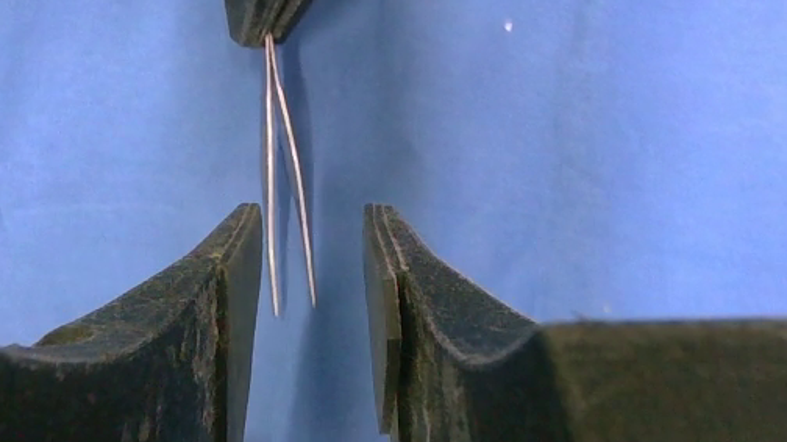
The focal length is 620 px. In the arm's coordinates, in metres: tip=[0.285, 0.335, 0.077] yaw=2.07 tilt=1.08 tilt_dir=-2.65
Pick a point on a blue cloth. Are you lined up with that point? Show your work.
Blue cloth: pixel (572, 60)
Going straight down, the gripper lands at: (314, 228)
Offset right in the picture ≈ 0.087 m
Offset up in the picture ≈ 0.056 m
Picture right, in the arm's axes = (cos(yaw), sin(yaw)) = (cos(2.07), sin(2.07)) = (-0.479, 0.878)
Picture up, in the arm's axes = (-sin(yaw), cos(yaw)) = (-0.878, -0.479)
Move = offset right × picture right + offset up × picture up = 0.087 × (-0.479, 0.878) + 0.056 × (-0.878, -0.479) = (-0.091, 0.050) m
Target = tip + move = (0.285, 0.335) + (-0.091, 0.050) = (0.194, 0.385) m
Length of the move = √((-0.091)² + 0.050²) = 0.104 m
Lined up (within 0.02 m)? 0.104 ≥ 0.02, so no
